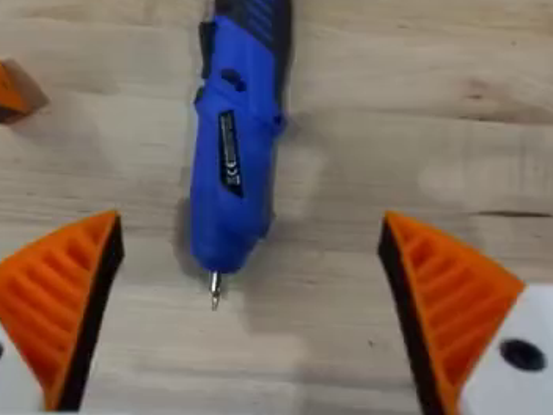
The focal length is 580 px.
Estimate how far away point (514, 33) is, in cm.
36.8
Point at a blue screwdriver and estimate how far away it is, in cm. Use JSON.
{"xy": [247, 30], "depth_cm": 33.5}
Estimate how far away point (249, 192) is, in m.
0.335
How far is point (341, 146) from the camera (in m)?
0.374
